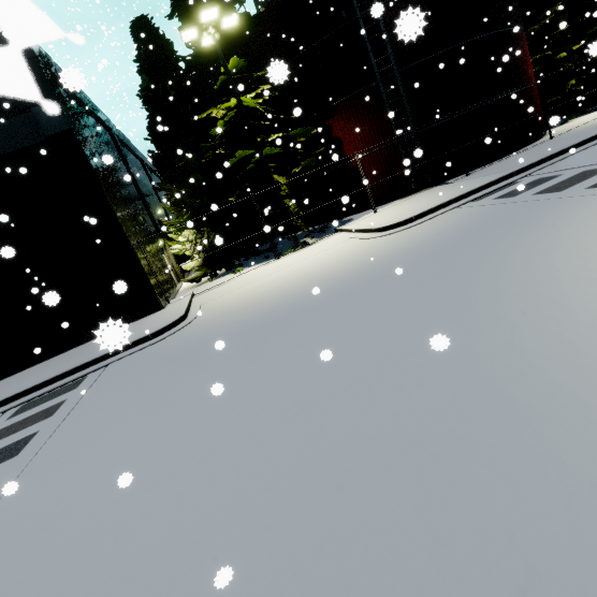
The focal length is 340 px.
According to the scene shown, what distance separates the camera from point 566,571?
1939mm

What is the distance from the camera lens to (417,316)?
5.32 metres

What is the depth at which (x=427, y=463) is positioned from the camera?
2.87 m

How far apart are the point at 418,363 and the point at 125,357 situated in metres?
8.81

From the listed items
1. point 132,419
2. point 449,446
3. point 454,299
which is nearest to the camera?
point 449,446

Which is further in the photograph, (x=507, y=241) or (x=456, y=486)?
(x=507, y=241)

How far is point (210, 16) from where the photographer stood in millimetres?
12686

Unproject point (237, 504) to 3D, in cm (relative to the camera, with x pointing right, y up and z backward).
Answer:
(-56, -187, -324)

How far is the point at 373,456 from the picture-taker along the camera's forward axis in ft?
10.3

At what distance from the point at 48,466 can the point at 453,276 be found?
7.36 m

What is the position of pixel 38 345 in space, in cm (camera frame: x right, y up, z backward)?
(-1026, -181, -1338)

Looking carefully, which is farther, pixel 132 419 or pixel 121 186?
pixel 121 186

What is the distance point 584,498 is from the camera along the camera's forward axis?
2212 mm

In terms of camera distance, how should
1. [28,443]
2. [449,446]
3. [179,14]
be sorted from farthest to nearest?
[179,14], [28,443], [449,446]

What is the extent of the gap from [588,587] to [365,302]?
5060 mm

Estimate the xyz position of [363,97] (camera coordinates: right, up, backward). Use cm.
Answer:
(340, 1058, -1753)

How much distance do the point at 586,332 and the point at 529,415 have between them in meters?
1.33

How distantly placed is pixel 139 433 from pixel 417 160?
1816cm

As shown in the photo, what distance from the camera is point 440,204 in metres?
11.9

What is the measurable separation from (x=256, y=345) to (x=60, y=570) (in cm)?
415

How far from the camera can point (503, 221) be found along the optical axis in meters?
8.16

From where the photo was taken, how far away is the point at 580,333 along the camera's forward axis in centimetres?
359

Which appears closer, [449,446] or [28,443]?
[449,446]
